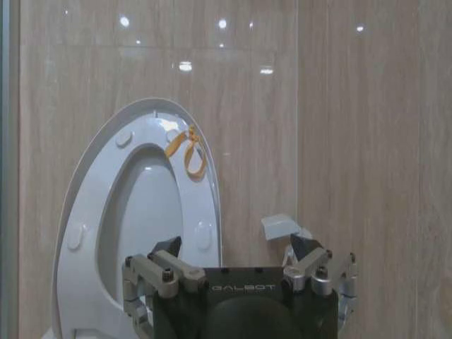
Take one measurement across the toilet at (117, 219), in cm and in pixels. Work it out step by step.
Actual size ≈ 38.6 cm
Opposite edges: (62, 212), (220, 234)
Size in pixels = √((220 - 62)² + (234 - 212)²) = 160 px
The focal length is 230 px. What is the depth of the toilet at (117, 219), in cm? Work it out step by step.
Depth = focal length × actual size / size in pixels = 230 × 38.6 / 160 = 55.5 cm
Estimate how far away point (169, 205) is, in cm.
60.4
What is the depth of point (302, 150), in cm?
81.5
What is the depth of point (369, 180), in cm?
43.0
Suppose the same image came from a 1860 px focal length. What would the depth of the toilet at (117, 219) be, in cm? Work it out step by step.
Depth = focal length × actual size / size in pixels = 1860 × 38.6 / 160 = 448.7 cm
